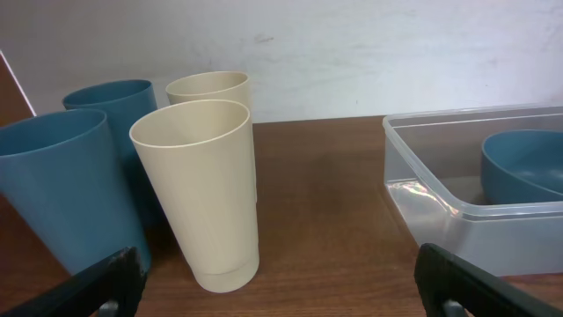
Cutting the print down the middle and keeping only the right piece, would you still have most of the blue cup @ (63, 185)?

No.

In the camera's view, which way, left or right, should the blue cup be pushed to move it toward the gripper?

Right.

